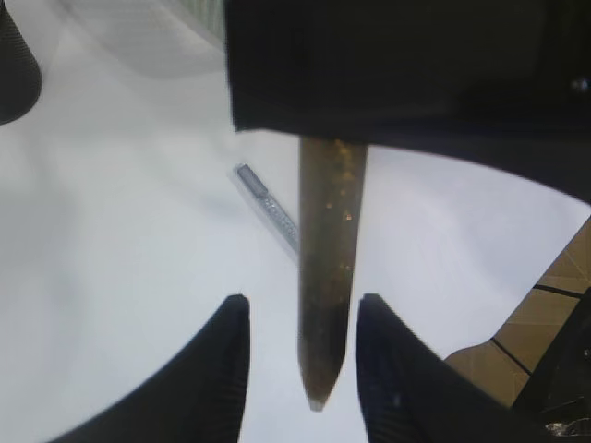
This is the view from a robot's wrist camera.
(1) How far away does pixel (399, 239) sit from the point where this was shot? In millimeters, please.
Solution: About 461 millimeters.
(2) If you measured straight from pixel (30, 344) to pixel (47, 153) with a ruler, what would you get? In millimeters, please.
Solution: About 153 millimeters.
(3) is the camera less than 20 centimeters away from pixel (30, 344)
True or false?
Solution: False.
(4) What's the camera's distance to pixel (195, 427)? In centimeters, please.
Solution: About 6.5 centimeters.
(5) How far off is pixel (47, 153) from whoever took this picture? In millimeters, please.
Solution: About 380 millimeters.
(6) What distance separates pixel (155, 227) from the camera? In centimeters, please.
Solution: About 39.5 centimeters.
